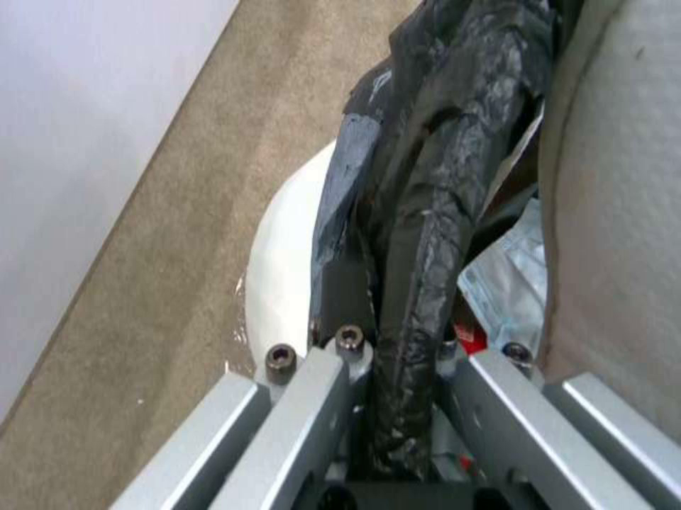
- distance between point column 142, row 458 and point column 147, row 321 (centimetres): 12.9
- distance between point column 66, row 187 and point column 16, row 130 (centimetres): 7.9
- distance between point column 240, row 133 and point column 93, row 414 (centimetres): 37.8
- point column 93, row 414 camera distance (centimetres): 42.0
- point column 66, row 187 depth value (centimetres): 39.3
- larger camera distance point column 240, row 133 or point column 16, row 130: point column 240, row 133
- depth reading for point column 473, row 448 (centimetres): 8.8
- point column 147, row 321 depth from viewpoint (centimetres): 46.7
